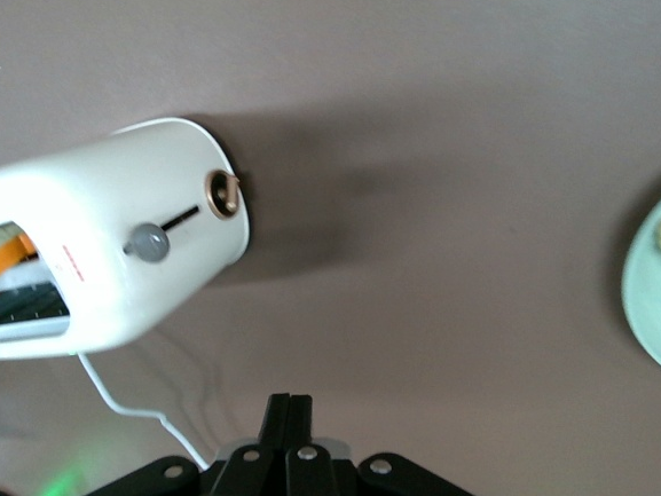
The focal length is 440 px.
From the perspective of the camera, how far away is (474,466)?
43.1 centimetres

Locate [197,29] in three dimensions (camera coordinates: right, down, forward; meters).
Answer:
(-0.102, -0.167, 0.338)

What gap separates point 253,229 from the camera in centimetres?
39.6

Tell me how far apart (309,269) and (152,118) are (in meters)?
0.19

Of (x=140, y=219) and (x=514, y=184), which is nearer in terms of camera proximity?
(x=140, y=219)

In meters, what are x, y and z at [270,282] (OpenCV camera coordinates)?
(-0.056, 0.032, 0.414)

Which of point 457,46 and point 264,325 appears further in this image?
point 264,325

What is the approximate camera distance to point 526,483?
0.42 meters

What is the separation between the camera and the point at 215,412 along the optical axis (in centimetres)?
51.4

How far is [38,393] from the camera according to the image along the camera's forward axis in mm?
618

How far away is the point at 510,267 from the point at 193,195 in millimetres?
244

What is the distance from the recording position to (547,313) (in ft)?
1.14

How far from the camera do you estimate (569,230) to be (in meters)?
0.32

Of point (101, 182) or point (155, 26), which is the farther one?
point (155, 26)

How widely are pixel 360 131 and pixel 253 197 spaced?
111mm

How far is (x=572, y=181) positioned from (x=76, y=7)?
407mm

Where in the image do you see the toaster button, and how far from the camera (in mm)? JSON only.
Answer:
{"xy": [147, 241], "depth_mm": 250}

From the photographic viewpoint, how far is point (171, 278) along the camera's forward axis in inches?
11.12
